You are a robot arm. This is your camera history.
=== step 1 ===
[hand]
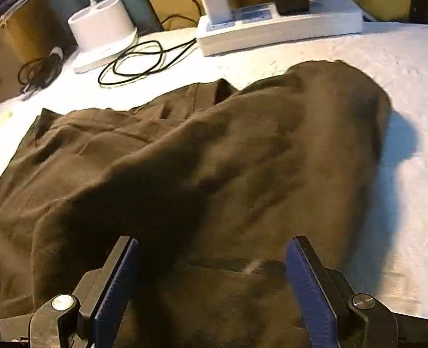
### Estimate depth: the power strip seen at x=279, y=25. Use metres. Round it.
0.29

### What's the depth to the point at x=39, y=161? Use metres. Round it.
0.24

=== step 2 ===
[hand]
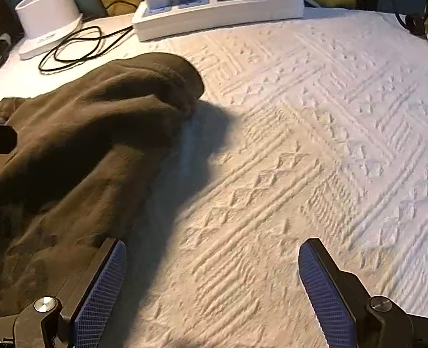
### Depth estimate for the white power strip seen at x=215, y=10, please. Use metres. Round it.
0.28

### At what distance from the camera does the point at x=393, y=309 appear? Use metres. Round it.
0.07

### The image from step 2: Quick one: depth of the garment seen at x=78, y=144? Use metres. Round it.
0.15

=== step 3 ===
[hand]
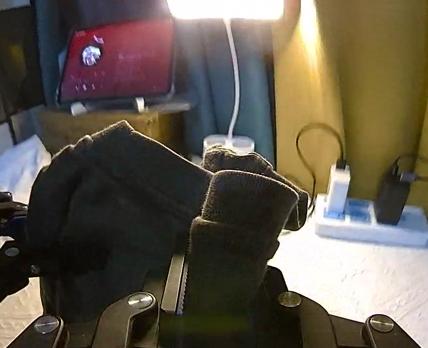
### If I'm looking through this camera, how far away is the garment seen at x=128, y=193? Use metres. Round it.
0.13

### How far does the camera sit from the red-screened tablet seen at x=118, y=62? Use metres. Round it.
0.52

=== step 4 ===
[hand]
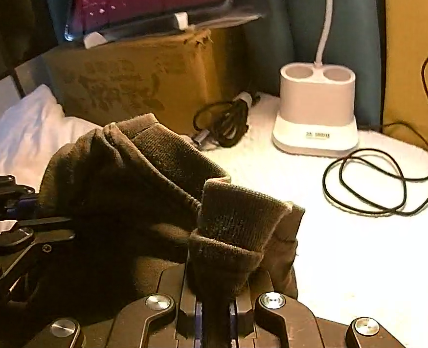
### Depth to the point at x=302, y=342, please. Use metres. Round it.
0.06

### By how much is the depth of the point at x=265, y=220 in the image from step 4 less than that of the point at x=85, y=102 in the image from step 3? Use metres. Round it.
0.44

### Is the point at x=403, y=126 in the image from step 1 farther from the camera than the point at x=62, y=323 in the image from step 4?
yes

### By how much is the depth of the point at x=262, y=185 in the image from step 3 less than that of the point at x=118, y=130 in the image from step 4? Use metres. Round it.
0.04

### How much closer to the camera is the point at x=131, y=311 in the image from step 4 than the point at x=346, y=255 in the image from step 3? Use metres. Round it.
0.31

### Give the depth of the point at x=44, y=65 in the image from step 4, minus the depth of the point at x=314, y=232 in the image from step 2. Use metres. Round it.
0.33

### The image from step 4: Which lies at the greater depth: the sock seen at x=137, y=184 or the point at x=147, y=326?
sock seen at x=137, y=184

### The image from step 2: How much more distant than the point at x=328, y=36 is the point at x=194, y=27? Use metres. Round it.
0.04

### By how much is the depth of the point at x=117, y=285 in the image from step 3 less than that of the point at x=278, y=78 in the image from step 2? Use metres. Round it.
0.10

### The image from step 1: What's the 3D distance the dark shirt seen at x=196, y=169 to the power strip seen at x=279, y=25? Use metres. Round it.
0.21

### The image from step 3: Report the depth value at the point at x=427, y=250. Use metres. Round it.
0.36

